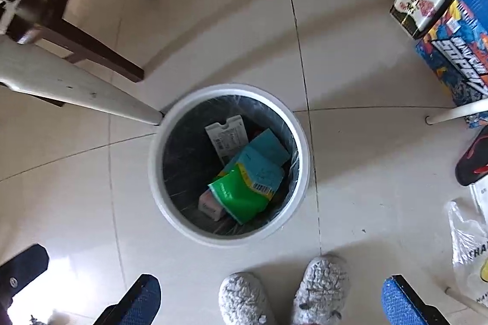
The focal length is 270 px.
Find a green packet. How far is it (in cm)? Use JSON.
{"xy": [238, 195], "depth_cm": 41.3}
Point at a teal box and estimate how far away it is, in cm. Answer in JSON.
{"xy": [262, 163], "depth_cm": 46.6}
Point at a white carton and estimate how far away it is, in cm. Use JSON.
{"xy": [227, 137], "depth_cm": 51.5}
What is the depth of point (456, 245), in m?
0.555
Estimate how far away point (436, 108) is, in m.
0.593
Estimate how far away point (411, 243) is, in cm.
62.5
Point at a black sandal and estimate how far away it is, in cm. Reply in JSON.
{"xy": [481, 161], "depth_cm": 56.5}
